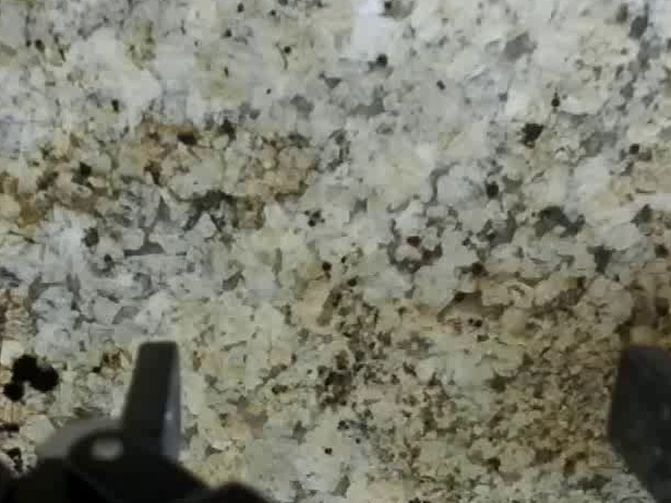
What's the distance to point x=651, y=25 from the camera position?
A) 15.6 cm
B) 10.4 cm
C) 23.3 cm
D) 34.9 cm
D
What's the distance to point x=346, y=263 from the camera position?
A) 12.6 cm
B) 18.0 cm
C) 36.8 cm
D) 25.8 cm
C
What's the distance to point x=342, y=280 from the camera position?
A) 37.0 cm
B) 68.1 cm
A
What's the distance to point x=494, y=472 from the camera position?
A) 41.7 cm
B) 74.1 cm
A
